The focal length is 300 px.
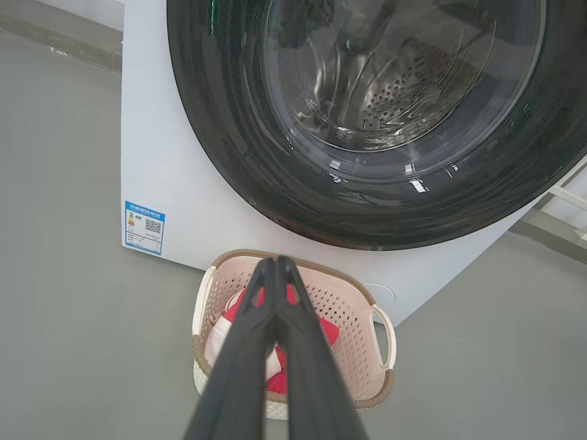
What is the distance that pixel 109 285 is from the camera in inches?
18.05

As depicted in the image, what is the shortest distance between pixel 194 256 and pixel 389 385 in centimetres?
35.6

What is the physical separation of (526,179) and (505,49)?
0.482 ft

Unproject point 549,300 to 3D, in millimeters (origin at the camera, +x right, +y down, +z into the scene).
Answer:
(805, 256, 957)

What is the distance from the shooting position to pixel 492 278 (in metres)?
0.929

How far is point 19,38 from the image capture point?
801 mm

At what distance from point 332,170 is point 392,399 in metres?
0.402

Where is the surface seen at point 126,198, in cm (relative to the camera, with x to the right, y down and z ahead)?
(-25.3, -3.3, 44.6)

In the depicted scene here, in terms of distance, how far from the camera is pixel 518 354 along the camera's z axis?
28.86 inches

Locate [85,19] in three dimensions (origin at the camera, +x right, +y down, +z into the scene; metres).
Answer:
(-0.661, -0.637, 0.892)

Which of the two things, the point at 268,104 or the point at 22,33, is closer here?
the point at 268,104

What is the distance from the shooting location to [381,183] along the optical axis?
0.407 meters

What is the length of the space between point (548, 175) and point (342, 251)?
0.925 feet

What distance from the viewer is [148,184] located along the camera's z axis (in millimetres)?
426

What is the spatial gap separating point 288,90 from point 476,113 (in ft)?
0.739

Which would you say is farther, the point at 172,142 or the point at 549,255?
the point at 549,255

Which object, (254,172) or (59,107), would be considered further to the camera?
(59,107)

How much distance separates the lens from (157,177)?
417mm

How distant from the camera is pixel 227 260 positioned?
44.3 centimetres

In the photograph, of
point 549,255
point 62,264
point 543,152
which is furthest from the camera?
point 549,255

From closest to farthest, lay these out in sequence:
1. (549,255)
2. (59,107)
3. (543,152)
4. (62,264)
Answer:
(543,152), (62,264), (59,107), (549,255)

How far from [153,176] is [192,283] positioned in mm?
205

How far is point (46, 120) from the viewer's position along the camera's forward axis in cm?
64.4
